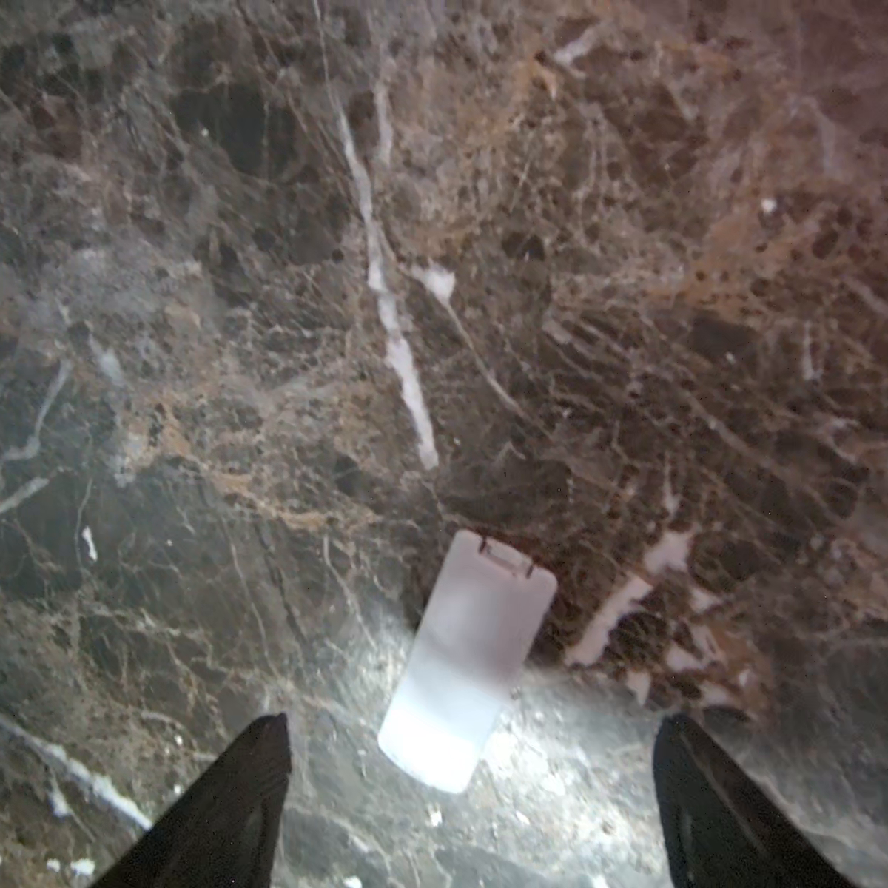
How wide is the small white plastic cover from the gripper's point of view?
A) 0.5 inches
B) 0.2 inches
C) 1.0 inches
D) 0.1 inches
C)
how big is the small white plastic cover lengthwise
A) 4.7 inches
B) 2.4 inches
B)
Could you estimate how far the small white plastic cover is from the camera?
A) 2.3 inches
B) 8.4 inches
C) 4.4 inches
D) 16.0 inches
C)
